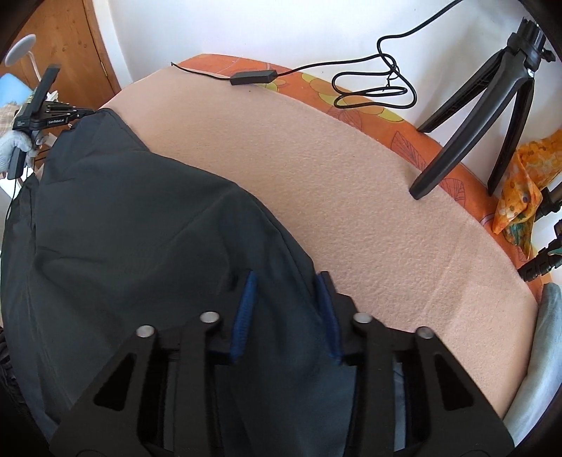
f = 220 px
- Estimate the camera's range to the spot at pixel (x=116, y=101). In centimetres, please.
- 26.8 centimetres.
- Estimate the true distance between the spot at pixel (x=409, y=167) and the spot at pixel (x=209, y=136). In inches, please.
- 7.6 inches.
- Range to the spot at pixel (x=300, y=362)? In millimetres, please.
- 100 millimetres.
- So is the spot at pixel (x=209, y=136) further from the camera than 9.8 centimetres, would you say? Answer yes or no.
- Yes.
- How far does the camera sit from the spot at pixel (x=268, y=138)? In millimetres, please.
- 188 millimetres.
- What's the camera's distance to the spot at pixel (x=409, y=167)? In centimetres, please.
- 17.6 centimetres.
